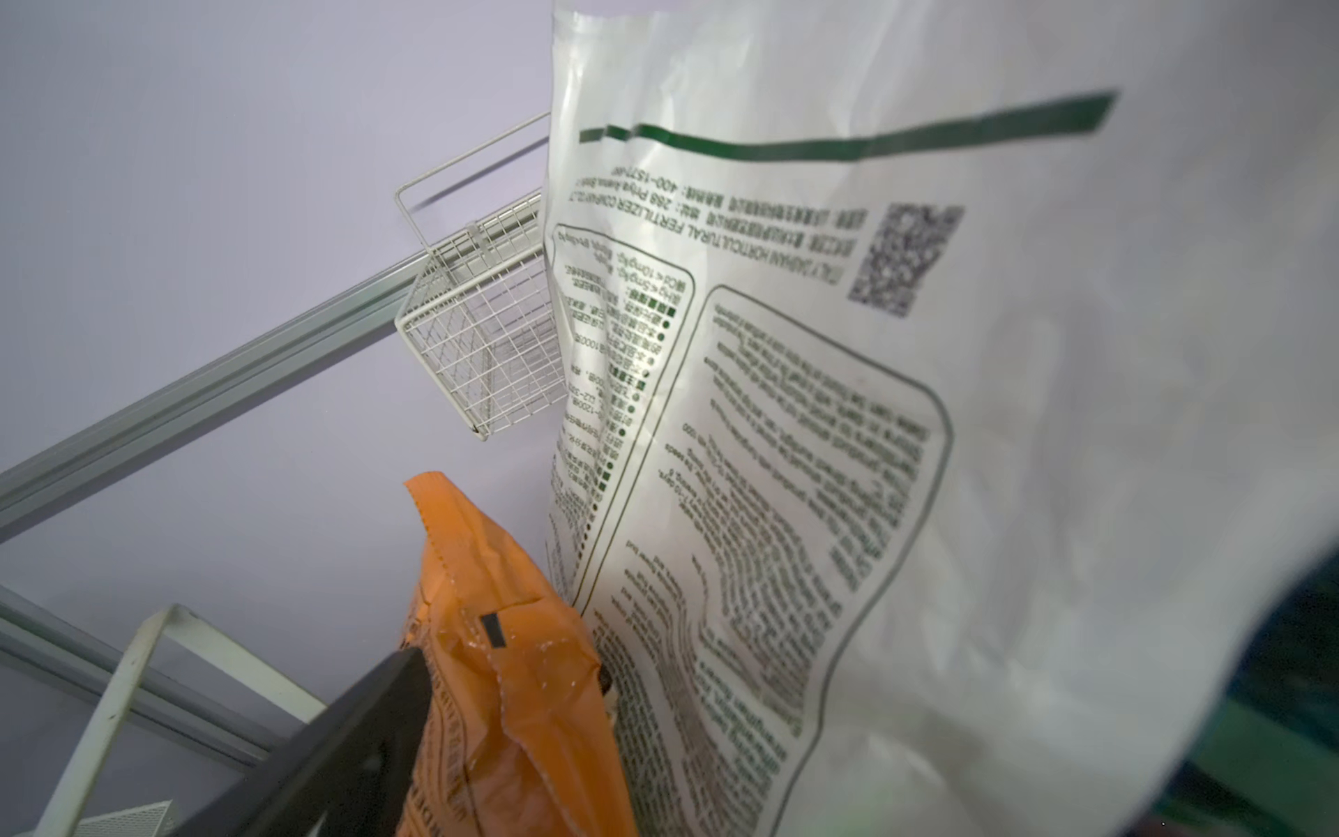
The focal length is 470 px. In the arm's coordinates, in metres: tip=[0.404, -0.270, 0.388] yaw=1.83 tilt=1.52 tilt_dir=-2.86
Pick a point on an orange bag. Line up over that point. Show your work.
Orange bag: pixel (518, 768)
Where the gripper would land: (685, 720)
Offset right in the image ≈ -0.039 m
Offset up in the image ≈ -0.003 m
Image right, in the arm's axes = (cos(yaw), sin(yaw)) = (cos(1.83), sin(1.83)) = (-0.256, 0.967)
Image up, in the arm's axes = (-sin(yaw), cos(yaw)) = (-0.967, -0.256)
Move = offset right × image right + offset up × image up = -0.039 × (-0.256, 0.967) + (-0.003) × (-0.967, -0.256) = (0.013, -0.037) m
New position = tip + move = (0.404, -0.270) + (0.013, -0.037) = (0.417, -0.307) m
Distance to move = √(0.013² + (-0.037)²) = 0.039 m
Lined up already (within 0.02 m)? 0.039 ≥ 0.02, so no
